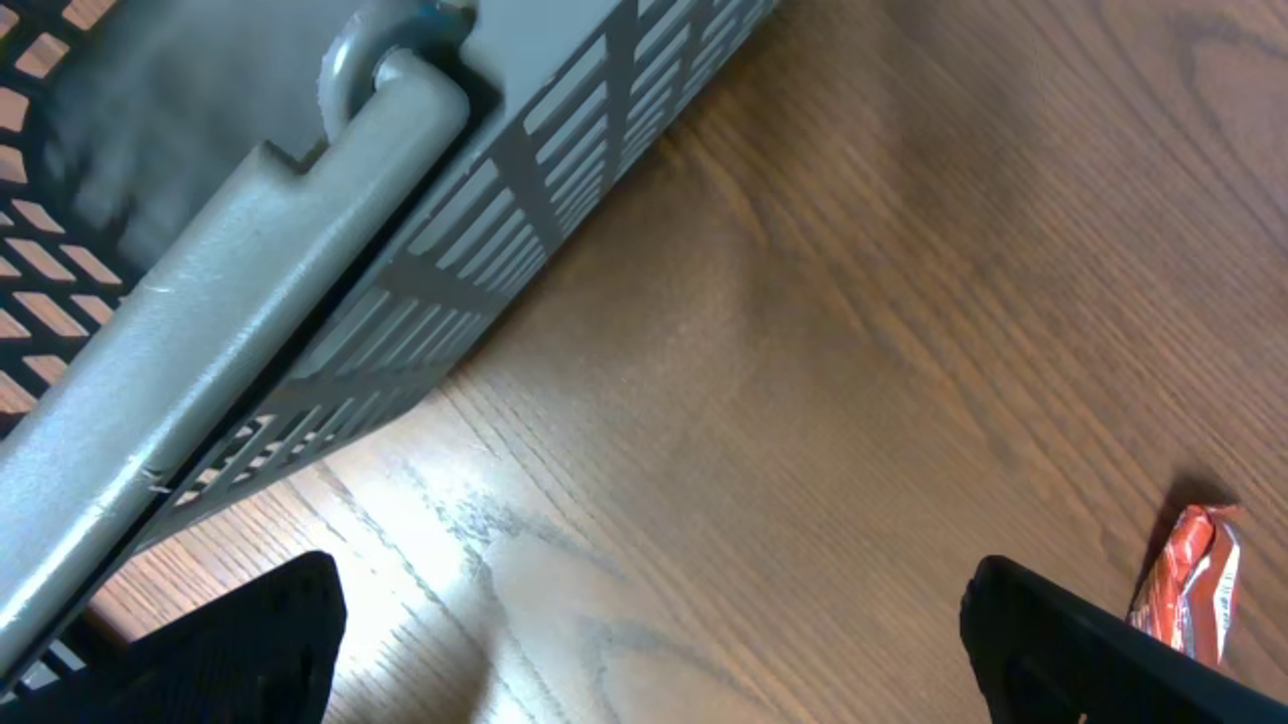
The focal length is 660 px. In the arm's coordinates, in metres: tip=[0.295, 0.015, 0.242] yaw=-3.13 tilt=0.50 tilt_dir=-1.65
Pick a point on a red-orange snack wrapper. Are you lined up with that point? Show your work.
Red-orange snack wrapper: at (1182, 610)
Going straight down, the gripper lands at: (621, 448)
Error right in the picture: about 0.283 m
Error up in the picture: about -0.076 m
Picture right, in the arm's axes = (cos(yaw), sin(yaw)) = (cos(-3.13), sin(-3.13)) = (-1.000, -0.012)
Picture up, in the arm's axes = (-sin(yaw), cos(yaw)) = (0.012, -1.000)
Move = error right * picture right + error up * picture up = 0.283 * (-1.000, -0.012) + (-0.076) * (0.012, -1.000) = (-0.284, 0.073) m
Goal = tip + move = (0.295, 0.015) + (-0.284, 0.073) = (0.011, 0.088) m
Distance to move = sqrt((-0.284)^2 + 0.073^2) = 0.293 m
Lined up (within 0.02 m)? 0.293 >= 0.02, so no
